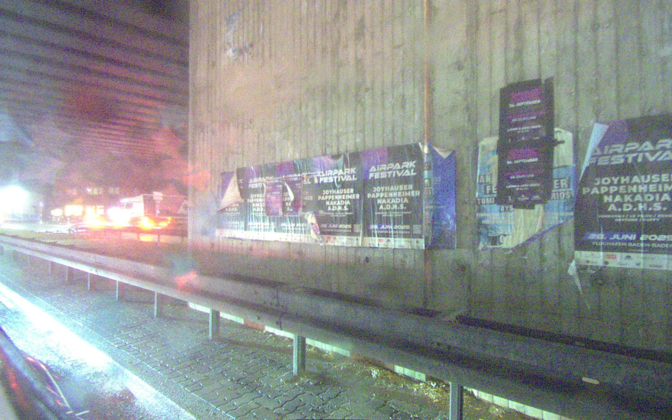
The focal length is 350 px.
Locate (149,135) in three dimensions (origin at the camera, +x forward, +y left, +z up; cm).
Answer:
(1608, 835, 325)

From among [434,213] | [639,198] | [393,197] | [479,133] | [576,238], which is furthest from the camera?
[393,197]

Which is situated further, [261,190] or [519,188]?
[261,190]

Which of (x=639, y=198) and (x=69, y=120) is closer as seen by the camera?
(x=639, y=198)

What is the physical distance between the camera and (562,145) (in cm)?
218

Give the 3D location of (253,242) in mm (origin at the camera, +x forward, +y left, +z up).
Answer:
(4092, 911, -387)

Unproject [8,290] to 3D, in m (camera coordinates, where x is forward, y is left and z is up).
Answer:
(6.41, 5.91, -1.46)

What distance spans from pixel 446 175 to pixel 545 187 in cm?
69

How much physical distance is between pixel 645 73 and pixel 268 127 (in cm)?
316

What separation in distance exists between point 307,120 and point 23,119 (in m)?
15.0

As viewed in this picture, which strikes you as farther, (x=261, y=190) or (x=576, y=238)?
(x=261, y=190)

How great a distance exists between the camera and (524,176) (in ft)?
7.53

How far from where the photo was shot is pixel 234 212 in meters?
4.34

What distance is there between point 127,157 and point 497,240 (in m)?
23.2

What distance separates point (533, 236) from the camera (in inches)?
89.5

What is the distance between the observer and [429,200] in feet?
8.98

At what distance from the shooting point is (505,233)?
238 centimetres

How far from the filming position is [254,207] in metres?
4.06

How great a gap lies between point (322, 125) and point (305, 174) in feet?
1.66

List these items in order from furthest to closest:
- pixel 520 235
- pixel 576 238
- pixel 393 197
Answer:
pixel 393 197
pixel 520 235
pixel 576 238

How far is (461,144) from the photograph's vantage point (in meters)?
2.63

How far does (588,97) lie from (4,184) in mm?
63916

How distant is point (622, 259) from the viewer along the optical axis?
1982 mm
